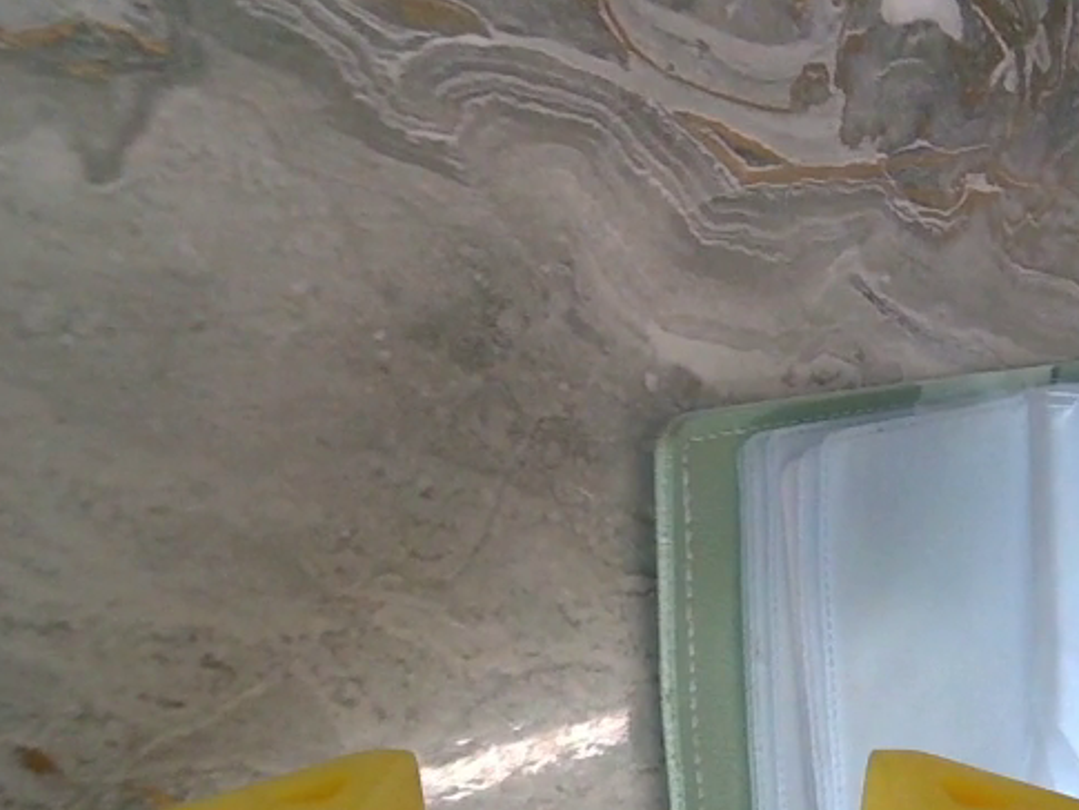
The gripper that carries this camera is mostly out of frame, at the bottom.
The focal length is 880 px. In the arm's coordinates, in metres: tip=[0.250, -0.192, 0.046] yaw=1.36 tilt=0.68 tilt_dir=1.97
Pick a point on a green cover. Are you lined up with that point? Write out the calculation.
Green cover: pixel (699, 564)
Spot straight below the gripper: (501, 704)
Gap right in the picture ≈ 0.034 m
Gap up in the picture ≈ 0.017 m
Picture right, in the arm's axes = (cos(yaw), sin(yaw)) = (cos(1.36), sin(1.36)) = (0.209, 0.978)
Picture up, in the arm's axes = (-sin(yaw), cos(yaw)) = (-0.978, 0.209)
Move = gap right * picture right + gap up * picture up = 0.034 * (0.209, 0.978) + 0.017 * (-0.978, 0.209) = (-0.010, 0.037) m
Goal = tip + move = (0.250, -0.192) + (-0.010, 0.037) = (0.240, -0.155) m
Length of the move = sqrt((-0.010)^2 + 0.037^2) = 0.038 m
Lined up (within 0.02 m)? 0.038 >= 0.02, so no
